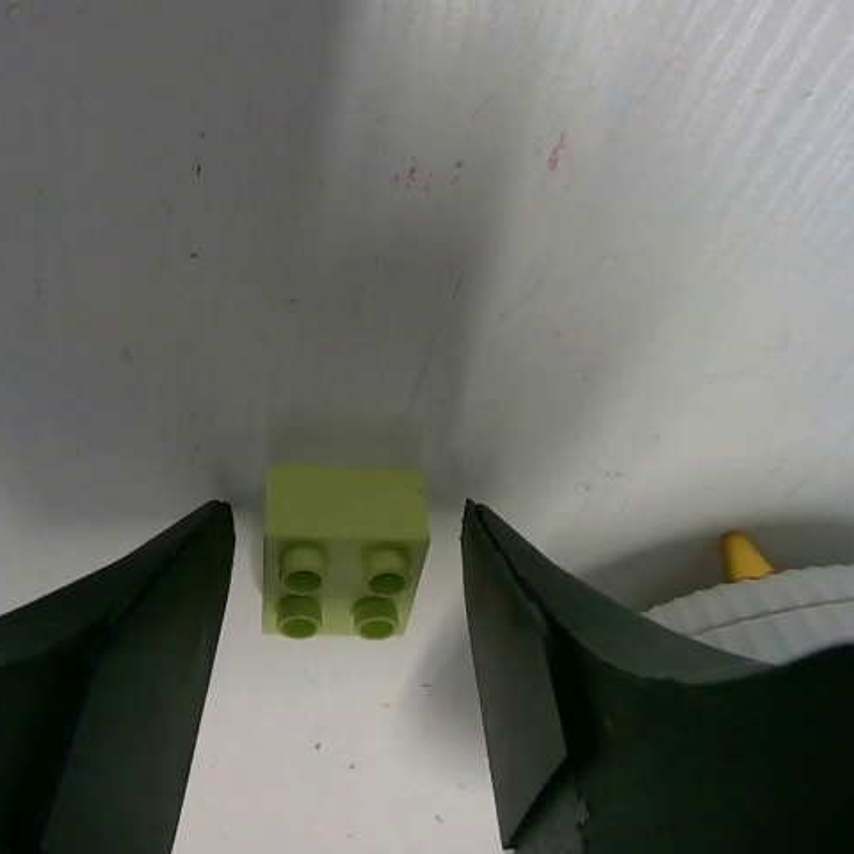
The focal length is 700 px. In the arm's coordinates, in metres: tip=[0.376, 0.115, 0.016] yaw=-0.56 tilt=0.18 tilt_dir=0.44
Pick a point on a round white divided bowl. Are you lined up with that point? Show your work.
Round white divided bowl: at (776, 618)
Where the gripper would land: (346, 514)
Gap right in the picture ≈ 0.087 m
Gap up in the picture ≈ -0.011 m
Picture right, in the arm's axes = (cos(yaw), sin(yaw)) = (cos(-0.56), sin(-0.56)) = (0.847, -0.531)
Picture up, in the arm's axes = (-sin(yaw), cos(yaw)) = (0.531, 0.847)
Move = gap right × picture right + gap up × picture up = 0.087 × (0.847, -0.531) + (-0.011) × (0.531, 0.847) = (0.068, -0.056) m
Target = tip + move = (0.376, 0.115) + (0.068, -0.056) = (0.444, 0.059) m
Distance to move = √(0.068² + (-0.056)²) = 0.088 m
Lined up (within 0.02 m)? 0.088 ≥ 0.02, so no
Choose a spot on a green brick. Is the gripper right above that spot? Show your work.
Green brick: at (346, 529)
Where the gripper would land: (346, 514)
Gap right in the picture ≈ -0.001 m
Gap up in the picture ≈ 0.010 m, after correcting for the viewing angle (in raw pixels, the point is below the landing spot)
Picture right, in the arm's axes = (cos(yaw), sin(yaw)) = (cos(-0.56), sin(-0.56)) = (0.847, -0.531)
Picture up, in the arm's axes = (-sin(yaw), cos(yaw)) = (0.531, 0.847)
Move = gap right × picture right + gap up × picture up = -0.001 × (0.847, -0.531) + 0.010 × (0.531, 0.847) = (0.004, 0.009) m
Target = tip + move = (0.376, 0.115) + (0.004, 0.009) = (0.380, 0.124) m
Distance to move = √(0.004² + 0.009²) = 0.010 m
Lined up (within 0.02 m)? 0.010 < 0.02, so yes
